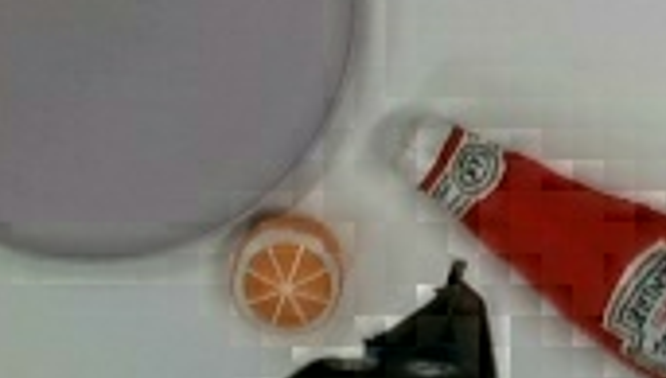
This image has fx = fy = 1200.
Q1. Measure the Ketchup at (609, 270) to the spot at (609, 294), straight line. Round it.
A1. 1 centimetre.

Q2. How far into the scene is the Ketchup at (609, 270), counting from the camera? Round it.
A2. 53 centimetres.

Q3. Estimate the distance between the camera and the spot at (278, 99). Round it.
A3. 55 centimetres.

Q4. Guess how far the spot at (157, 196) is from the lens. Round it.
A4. 55 centimetres.

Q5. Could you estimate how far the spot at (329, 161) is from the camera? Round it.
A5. 56 centimetres.

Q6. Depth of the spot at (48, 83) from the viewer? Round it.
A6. 56 centimetres.

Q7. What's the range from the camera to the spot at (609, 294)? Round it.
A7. 53 centimetres.

